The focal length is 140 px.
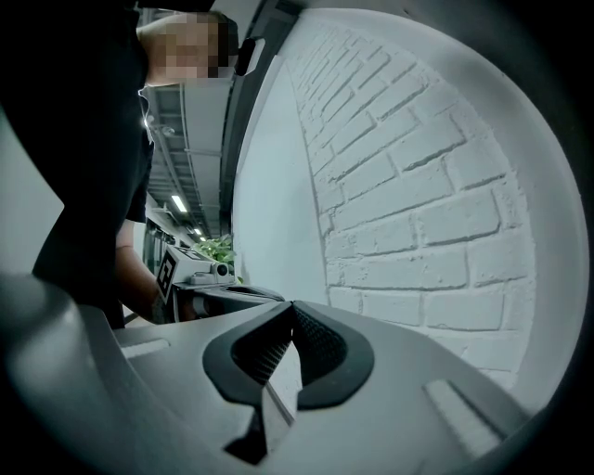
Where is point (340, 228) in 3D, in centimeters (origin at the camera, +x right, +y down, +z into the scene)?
(10.2, -1.7, 32.4)

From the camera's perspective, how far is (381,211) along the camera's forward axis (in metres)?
0.233

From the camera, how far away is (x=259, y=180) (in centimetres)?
96.2

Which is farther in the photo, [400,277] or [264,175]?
[264,175]

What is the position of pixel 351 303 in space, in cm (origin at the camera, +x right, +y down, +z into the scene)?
(12.2, 15.4, 28.7)

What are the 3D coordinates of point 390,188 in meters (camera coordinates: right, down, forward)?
(0.166, -0.083, 0.216)

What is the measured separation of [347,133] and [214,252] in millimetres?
1384

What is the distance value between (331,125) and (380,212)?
0.291 m

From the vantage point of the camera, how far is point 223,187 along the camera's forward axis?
2683 millimetres

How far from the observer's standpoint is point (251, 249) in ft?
3.611

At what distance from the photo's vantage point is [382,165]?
22.4 cm

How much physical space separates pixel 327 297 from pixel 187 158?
2751 millimetres

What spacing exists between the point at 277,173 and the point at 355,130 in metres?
0.472

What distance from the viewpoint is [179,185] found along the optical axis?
7.784 feet

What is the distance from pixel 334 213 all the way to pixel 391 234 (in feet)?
0.490

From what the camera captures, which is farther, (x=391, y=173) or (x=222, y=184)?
(x=222, y=184)

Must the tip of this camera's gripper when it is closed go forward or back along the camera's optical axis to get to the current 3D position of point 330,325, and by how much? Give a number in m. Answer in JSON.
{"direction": "back", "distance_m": 0.034}

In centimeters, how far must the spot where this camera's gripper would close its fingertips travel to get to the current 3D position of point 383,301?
21.5

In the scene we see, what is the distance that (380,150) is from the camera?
22.4 cm

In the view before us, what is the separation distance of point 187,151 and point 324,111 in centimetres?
240.4

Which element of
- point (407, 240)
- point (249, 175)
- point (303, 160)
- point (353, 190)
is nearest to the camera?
point (407, 240)

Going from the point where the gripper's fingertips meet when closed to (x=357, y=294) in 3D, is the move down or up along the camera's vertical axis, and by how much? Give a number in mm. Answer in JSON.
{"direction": "down", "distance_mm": 73}

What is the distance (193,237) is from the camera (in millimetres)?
4256

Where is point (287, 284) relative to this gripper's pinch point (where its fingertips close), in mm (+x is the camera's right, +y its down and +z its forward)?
(-34, 147, 450)

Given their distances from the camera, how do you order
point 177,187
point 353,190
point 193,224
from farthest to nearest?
point 193,224
point 177,187
point 353,190

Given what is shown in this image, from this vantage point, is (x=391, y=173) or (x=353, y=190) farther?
(x=353, y=190)

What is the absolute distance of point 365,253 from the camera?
0.264 m
